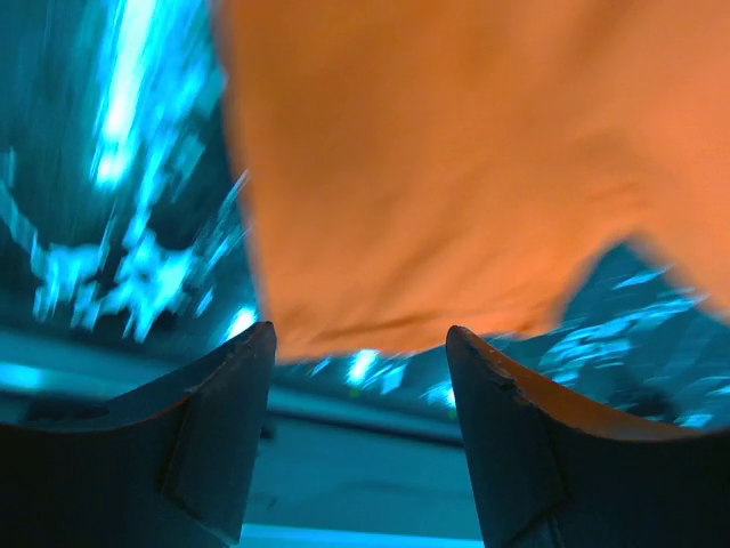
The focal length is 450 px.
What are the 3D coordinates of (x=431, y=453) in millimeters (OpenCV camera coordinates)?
(45, 123, 310)

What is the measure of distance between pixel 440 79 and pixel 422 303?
0.331 ft

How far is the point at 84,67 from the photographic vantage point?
141mm

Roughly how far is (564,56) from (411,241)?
89 mm

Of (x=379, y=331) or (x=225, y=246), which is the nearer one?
(x=225, y=246)

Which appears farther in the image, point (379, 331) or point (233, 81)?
point (379, 331)

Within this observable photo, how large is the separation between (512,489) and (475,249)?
126 millimetres

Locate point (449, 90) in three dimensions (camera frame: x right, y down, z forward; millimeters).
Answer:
(30, -68, 162)

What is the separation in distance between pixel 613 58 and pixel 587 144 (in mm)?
33

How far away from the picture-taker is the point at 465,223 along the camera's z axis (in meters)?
0.191

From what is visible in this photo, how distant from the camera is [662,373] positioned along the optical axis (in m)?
0.301

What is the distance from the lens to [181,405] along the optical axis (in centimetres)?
7.8

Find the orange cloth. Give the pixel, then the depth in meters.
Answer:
(456, 171), 0.179 meters

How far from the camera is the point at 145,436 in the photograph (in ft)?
0.208

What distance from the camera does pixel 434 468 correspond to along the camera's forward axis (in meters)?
0.321

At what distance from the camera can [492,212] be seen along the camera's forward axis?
19.1 cm

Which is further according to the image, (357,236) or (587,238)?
(587,238)

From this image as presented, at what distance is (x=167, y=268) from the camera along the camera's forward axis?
19.0 cm
